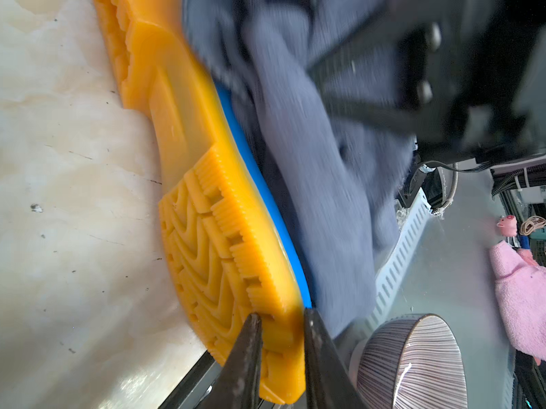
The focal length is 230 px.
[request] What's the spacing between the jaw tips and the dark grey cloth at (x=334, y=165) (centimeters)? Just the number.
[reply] 6.7
